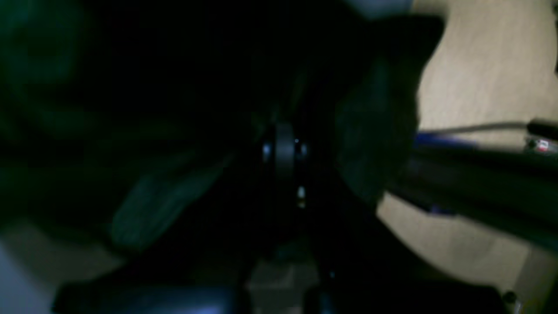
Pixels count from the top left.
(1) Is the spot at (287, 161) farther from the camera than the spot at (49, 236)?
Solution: No
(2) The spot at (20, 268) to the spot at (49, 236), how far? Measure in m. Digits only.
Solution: 0.032
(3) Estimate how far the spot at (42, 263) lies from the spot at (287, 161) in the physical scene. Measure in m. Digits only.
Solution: 0.159
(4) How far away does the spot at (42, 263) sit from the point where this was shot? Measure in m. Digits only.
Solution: 0.135
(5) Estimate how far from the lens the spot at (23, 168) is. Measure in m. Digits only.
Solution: 0.120
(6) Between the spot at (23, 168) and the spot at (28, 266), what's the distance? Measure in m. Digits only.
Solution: 0.062
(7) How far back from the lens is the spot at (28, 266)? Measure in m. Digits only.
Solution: 0.136
